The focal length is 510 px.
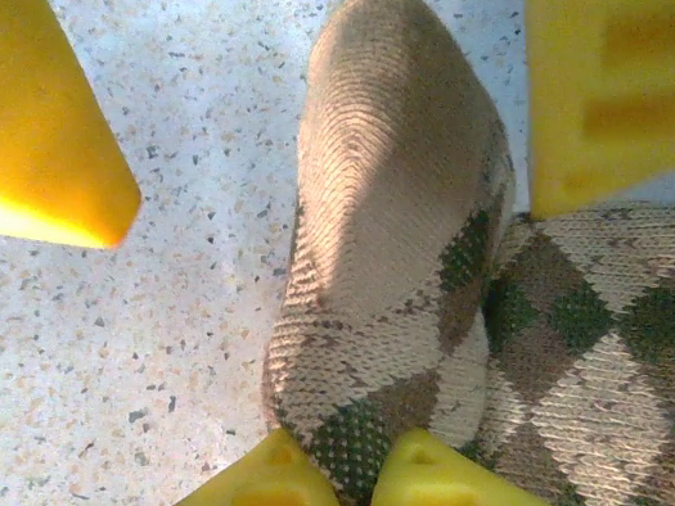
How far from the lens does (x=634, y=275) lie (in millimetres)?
101

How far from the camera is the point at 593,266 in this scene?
0.343ft

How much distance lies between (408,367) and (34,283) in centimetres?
13.3

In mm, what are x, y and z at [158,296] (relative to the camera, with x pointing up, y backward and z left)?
(-13, -147, 52)

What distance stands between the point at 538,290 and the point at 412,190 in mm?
45

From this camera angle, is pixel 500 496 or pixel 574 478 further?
pixel 574 478

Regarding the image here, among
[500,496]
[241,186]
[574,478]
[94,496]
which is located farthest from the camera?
[241,186]

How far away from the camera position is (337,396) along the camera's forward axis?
7.8 cm

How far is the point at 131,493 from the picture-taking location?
125 mm

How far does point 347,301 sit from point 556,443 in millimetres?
53

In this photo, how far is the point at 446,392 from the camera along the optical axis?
0.293 feet

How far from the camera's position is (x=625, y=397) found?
9.5 cm

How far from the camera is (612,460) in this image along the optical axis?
0.301 feet

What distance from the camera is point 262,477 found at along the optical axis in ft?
0.239

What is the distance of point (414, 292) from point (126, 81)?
6.14 inches

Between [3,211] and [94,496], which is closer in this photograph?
[3,211]

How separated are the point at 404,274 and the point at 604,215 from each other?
5.3cm

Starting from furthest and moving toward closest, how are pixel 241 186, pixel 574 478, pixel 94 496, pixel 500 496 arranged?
pixel 241 186 → pixel 94 496 → pixel 574 478 → pixel 500 496

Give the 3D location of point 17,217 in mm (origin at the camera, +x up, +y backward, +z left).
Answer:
(6, -83, 52)

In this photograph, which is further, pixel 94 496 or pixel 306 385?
pixel 94 496

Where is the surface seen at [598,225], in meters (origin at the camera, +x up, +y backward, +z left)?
(0.006, -0.106, -0.056)

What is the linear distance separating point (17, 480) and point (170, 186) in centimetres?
9.4

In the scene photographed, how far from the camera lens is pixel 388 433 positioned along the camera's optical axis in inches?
3.16
